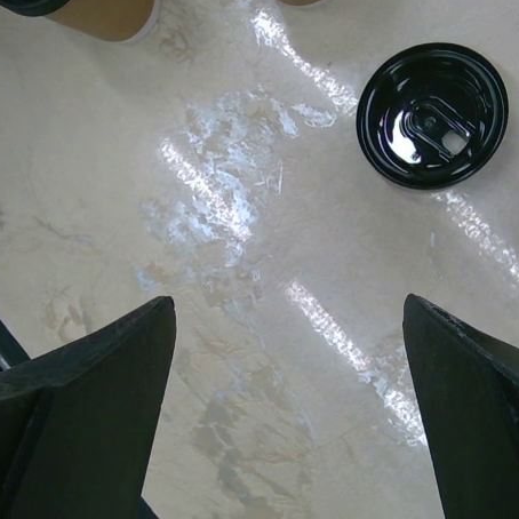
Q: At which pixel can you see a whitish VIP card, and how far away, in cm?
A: Not visible
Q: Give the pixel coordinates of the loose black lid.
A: (x=432, y=113)
